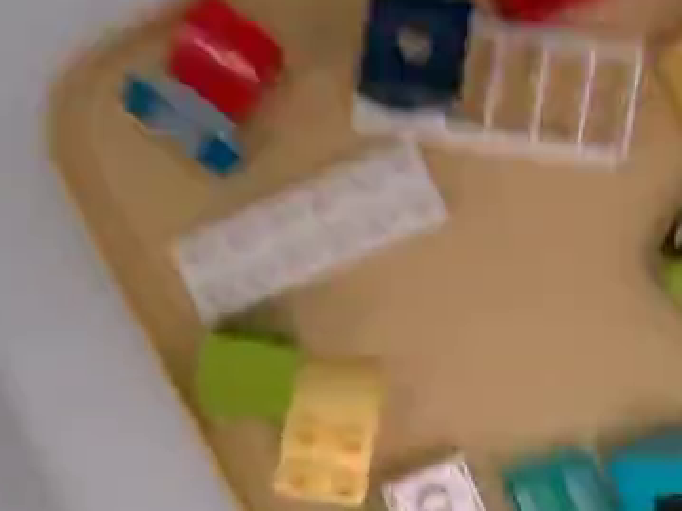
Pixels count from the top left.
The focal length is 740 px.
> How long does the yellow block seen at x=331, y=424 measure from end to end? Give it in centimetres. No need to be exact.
around 5 centimetres
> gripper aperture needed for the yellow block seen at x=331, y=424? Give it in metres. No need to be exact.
It measures about 0.03 metres.
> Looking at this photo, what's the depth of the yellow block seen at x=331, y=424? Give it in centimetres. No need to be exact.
Approximately 27 centimetres.
